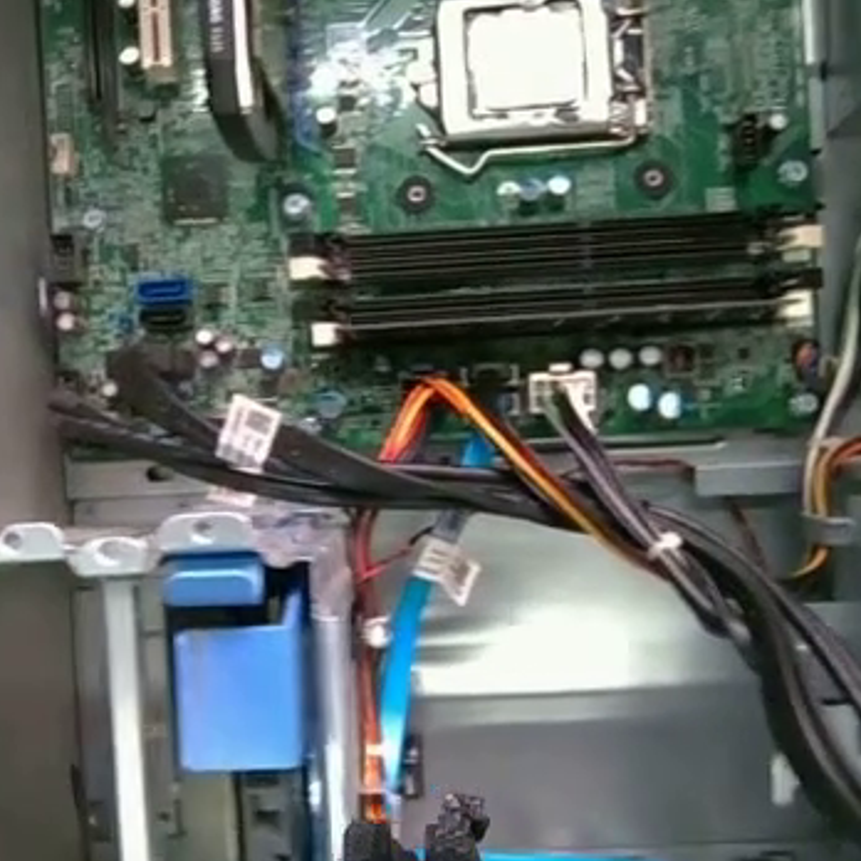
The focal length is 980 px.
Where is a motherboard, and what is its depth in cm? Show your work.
Position in the image: (392, 127)
Edge pixels: (50, 162), (812, 162)
Size in pixels = 812 - 50 = 762 px
True size ≈ 24.2 cm
Distance = focal length · true size / size in pixels = 980 · 24.2 / 762 = 31.1 cm
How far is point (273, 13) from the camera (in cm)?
26.5
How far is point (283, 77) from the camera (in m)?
0.283
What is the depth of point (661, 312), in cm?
28.0
